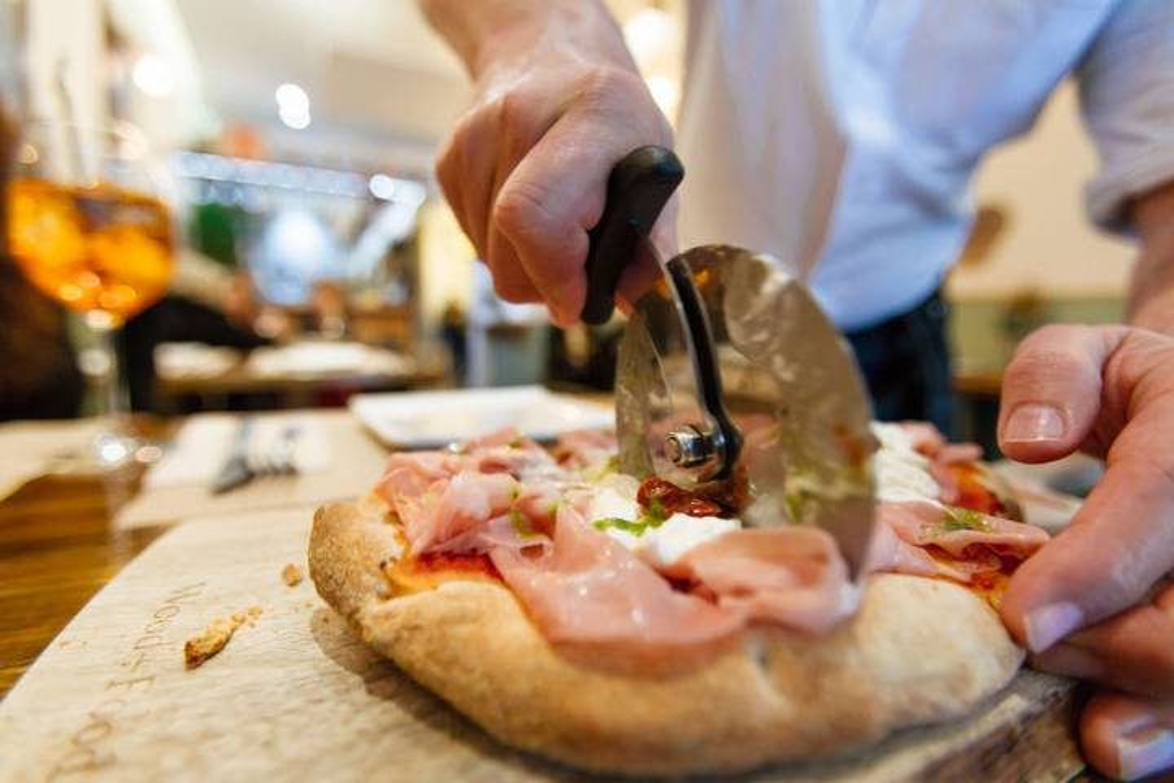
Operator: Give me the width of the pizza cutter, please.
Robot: 89 mm
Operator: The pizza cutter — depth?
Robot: 279 mm
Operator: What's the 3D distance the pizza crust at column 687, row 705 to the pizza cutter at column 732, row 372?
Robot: 118 mm
